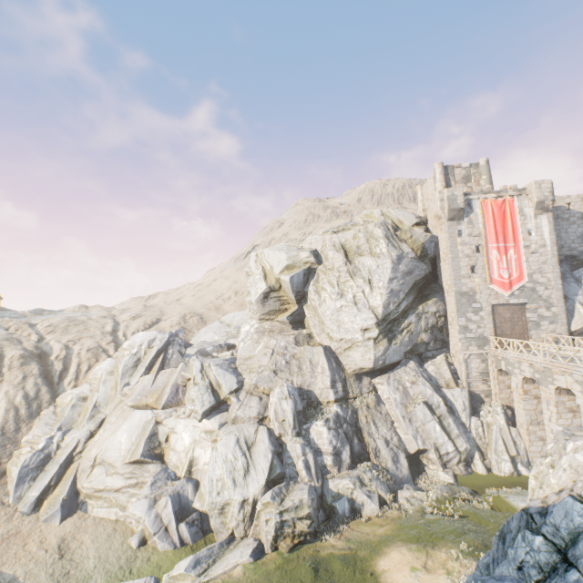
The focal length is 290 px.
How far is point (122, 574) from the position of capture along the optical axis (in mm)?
15602

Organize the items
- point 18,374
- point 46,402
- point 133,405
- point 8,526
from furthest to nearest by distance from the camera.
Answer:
point 18,374 → point 46,402 → point 133,405 → point 8,526

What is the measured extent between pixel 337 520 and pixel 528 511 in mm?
13857

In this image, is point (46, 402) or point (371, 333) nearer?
point (371, 333)

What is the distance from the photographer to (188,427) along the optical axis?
23203mm

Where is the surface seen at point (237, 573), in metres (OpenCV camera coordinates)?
(-2.76, 14.34, 14.83)

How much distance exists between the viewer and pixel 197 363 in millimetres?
26422

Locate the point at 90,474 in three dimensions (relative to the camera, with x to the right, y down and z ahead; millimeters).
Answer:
(-14427, 13119, 20938)

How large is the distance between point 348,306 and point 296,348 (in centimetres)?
646

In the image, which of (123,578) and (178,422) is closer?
(123,578)

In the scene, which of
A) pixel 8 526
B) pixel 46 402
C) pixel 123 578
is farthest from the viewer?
pixel 46 402

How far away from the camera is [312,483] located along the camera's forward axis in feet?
63.9

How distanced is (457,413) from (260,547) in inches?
697

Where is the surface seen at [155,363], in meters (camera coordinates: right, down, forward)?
(-13.32, 7.08, 28.52)

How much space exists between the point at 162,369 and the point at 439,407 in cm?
2489

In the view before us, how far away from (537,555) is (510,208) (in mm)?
28458

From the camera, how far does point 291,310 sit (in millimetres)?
31125

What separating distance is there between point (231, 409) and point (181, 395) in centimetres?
507

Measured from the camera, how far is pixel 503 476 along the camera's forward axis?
68.6 feet

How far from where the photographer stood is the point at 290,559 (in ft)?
49.9

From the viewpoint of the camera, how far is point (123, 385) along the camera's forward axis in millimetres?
27141

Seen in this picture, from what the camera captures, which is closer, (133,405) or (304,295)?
(133,405)

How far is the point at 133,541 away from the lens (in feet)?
56.8
